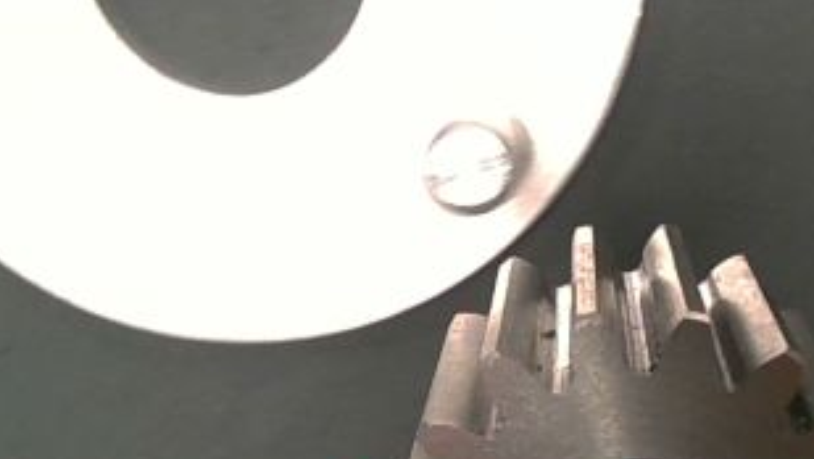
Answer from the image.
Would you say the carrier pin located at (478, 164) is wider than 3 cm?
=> no
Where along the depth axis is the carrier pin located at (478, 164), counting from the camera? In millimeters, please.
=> 162 mm
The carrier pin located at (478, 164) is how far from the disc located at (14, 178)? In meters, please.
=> 0.080 m
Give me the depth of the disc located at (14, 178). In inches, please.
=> 6.7 in
